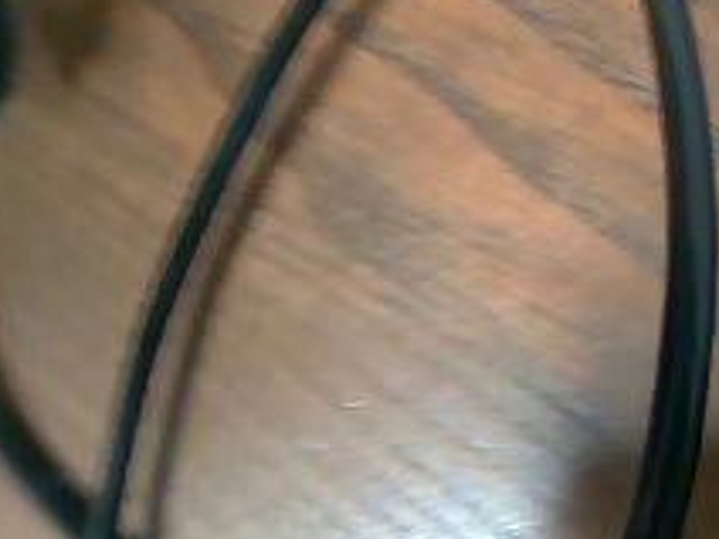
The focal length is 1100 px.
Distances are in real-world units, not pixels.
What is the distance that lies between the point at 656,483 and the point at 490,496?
0.067ft

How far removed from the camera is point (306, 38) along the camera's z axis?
0.15 m

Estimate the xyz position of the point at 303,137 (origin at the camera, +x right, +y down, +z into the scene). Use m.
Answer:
(-0.007, -0.018, 0.151)

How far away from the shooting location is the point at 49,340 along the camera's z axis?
168 millimetres

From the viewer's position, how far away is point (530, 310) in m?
0.13

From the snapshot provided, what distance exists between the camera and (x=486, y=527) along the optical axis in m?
0.13

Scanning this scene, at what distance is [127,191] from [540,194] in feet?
0.21

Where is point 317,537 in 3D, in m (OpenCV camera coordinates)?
(-0.005, 0.035, 0.142)

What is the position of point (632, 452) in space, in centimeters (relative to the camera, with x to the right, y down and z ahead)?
(3.1, 2.1, 12.4)

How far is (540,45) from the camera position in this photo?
137 millimetres

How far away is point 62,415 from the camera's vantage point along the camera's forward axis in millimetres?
164

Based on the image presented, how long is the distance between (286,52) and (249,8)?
0.01m

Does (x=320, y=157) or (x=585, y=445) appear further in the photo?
(x=320, y=157)

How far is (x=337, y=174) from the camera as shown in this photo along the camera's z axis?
0.486 ft

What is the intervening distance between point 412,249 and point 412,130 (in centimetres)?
1.5

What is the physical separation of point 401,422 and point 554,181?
0.04 m

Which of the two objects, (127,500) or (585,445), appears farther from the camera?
(127,500)

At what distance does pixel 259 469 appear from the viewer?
0.15 metres

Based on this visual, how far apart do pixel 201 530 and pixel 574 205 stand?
2.63 inches

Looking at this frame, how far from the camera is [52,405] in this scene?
0.17 meters
